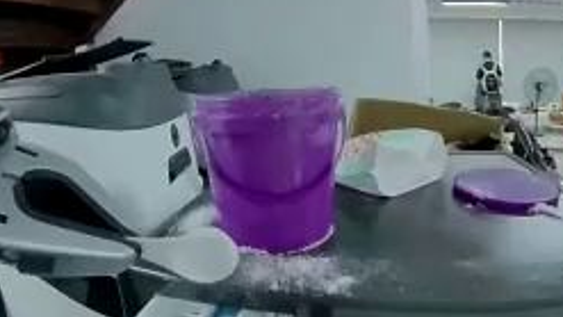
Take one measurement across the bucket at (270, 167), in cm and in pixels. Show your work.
True span ~ 13.1 cm
Edges: (208, 172), (333, 172)
Apparent span = 333 - 208 = 125 px
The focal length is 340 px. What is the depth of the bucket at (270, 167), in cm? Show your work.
Depth = focal length * true span / apparent span = 340 * 13.1 / 125 = 35.6 cm
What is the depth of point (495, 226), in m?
0.372
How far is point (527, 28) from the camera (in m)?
4.565
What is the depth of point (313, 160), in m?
0.339
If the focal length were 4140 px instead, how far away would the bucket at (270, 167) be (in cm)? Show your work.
Depth = focal length * true span / apparent span = 4140 * 13.1 / 125 = 433.9 cm
